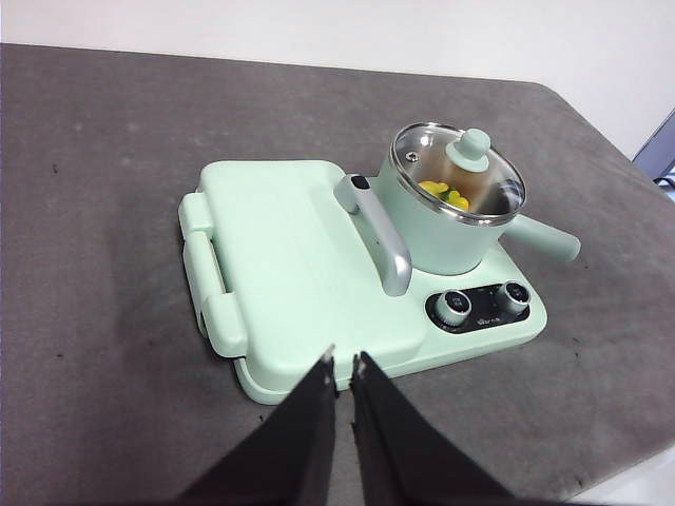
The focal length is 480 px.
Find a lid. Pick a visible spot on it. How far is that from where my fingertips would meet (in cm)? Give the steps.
Where the fingertips would meet: at (349, 368), depth ≈ 12.3 cm
Lid: at (459, 172), depth ≈ 49.7 cm
Forward = object depth − fingertip depth = 49.7 − 12.3 = 37.4 cm
Right of the fingertips ≈ 11.7 cm
Down from the fingertips ≈ -11.4 cm
Total distance = √(forward² + right² + down²) = √(37.4² + 11.7² + (-11.4)²) = 40.8 cm
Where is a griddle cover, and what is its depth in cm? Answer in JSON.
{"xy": [286, 248], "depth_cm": 44.4}
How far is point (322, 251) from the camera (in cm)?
45.3
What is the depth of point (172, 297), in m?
0.478
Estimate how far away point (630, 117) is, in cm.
134.9
